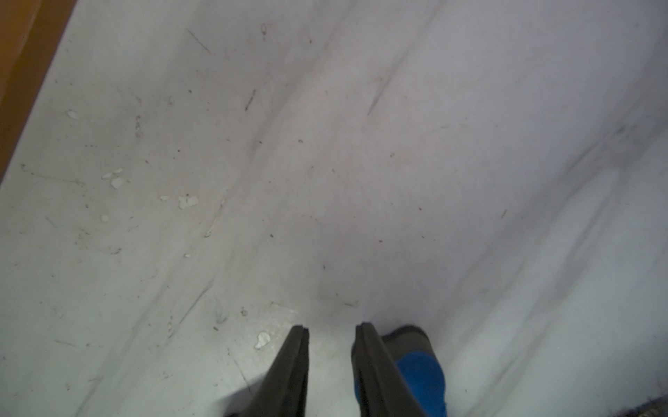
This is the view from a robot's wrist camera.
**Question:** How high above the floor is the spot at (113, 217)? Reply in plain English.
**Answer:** It's 0.0 cm up.

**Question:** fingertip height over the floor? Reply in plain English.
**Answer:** The drop is 2.0 cm.

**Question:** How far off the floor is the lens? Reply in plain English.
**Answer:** It's 11.0 cm up.

